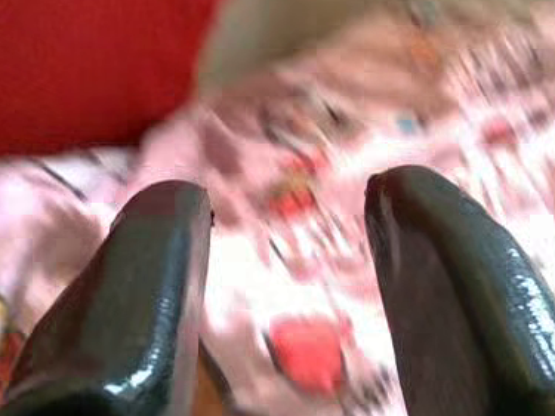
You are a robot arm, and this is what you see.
Out of the spot at pixel (404, 179) and the spot at pixel (240, 284), the one further from the camera is the spot at pixel (240, 284).
The range from the camera to the spot at pixel (366, 111) is 0.783 metres.
Along the camera's viewing axis, the spot at pixel (495, 119) is 0.752 metres out.
Comparing how far the spot at pixel (495, 150) and the spot at pixel (369, 400) are from the camera, the farther is the spot at pixel (495, 150).
Looking through the camera, the spot at pixel (345, 222) is about 0.581 metres away.
